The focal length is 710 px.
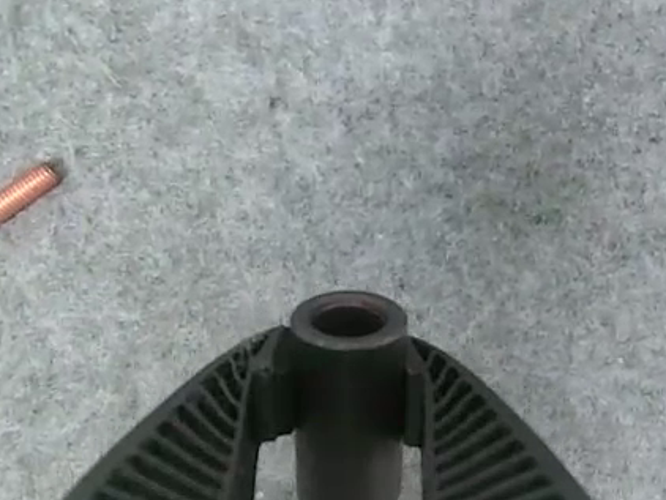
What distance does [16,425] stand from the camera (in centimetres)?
25.1

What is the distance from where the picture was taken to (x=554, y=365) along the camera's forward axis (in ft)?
0.84

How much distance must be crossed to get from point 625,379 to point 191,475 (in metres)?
0.20

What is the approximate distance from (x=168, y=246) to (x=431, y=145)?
0.10 m

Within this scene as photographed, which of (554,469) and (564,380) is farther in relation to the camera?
(564,380)

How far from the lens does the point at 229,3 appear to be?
267 mm

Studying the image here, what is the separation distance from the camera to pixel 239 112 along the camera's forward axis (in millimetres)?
263

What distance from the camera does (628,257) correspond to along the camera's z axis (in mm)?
260

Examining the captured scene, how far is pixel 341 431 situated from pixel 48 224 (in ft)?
0.57

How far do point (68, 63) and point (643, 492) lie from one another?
0.26 meters

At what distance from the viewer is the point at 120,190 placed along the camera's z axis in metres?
0.26

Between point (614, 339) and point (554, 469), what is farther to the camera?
point (614, 339)

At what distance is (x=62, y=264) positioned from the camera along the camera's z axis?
25.7 cm

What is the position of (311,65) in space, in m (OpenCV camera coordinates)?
(-0.008, -0.069, 0.265)

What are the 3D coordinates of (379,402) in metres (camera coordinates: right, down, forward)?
(0.008, 0.026, 0.121)

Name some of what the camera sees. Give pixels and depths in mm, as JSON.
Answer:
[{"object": "black sleeve", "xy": [349, 402], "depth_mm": 119}]

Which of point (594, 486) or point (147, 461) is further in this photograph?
point (594, 486)

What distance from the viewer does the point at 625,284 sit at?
259 mm
